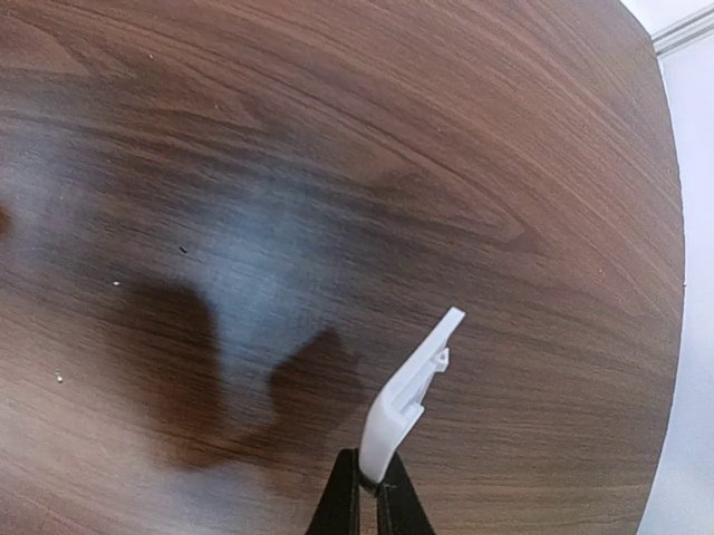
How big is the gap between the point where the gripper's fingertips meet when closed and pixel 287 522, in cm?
6.8

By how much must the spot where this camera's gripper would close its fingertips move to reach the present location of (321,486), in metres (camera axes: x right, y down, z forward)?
(-0.018, 0.035, 0.042)

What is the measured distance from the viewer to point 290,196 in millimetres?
143

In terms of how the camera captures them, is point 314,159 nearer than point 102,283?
No

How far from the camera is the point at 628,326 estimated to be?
228 mm

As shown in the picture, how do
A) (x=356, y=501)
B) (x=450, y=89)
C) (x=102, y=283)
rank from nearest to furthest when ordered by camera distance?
1. (x=356, y=501)
2. (x=102, y=283)
3. (x=450, y=89)

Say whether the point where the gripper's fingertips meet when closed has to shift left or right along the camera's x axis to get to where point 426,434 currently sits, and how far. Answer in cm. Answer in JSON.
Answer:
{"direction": "right", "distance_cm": 2.7}

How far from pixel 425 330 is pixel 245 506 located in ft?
0.343

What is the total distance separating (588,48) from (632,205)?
150 millimetres

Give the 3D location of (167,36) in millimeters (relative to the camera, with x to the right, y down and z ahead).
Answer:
(-84, -99, 128)

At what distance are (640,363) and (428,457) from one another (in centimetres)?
20.3

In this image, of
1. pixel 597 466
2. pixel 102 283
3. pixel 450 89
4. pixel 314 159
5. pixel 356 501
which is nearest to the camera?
pixel 356 501

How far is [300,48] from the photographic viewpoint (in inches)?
5.96

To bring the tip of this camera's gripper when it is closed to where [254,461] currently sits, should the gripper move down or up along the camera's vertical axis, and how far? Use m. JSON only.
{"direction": "down", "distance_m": 0.020}

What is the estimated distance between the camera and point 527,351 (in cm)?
18.2

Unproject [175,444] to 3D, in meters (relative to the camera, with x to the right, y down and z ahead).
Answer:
(-0.068, 0.065, 0.115)

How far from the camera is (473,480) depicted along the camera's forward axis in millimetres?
162

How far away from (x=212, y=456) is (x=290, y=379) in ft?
0.140

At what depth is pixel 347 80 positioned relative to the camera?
0.520 ft

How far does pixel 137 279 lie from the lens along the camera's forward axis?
0.118 metres

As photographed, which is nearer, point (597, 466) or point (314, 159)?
point (314, 159)

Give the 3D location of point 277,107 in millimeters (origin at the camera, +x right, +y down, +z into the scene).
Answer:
(-35, -65, 144)

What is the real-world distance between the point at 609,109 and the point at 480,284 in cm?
22.5

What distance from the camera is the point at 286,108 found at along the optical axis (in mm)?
146

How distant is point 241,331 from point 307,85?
106mm

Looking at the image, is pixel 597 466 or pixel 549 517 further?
pixel 597 466

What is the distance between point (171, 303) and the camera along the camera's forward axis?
4.79 inches
